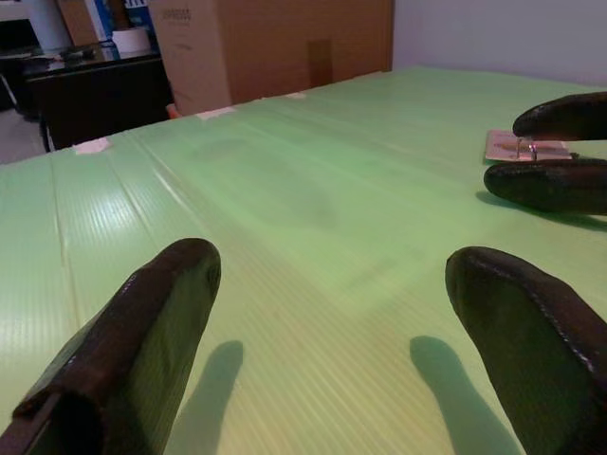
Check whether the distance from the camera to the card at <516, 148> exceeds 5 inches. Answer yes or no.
Yes
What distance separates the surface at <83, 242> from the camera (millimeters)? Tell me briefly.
The camera is separated from the surface at <83, 242> by 223 millimeters.
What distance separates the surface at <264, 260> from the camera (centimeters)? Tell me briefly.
Along the camera's viewing axis, the surface at <264, 260> is 19.0 centimeters out.
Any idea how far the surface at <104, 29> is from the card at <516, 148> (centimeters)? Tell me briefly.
The distance separating the surface at <104, 29> and the card at <516, 148> is roughly 112.2 centimeters.
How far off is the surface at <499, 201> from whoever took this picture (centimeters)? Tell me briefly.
The surface at <499, 201> has a depth from the camera of 22.5 centimeters.
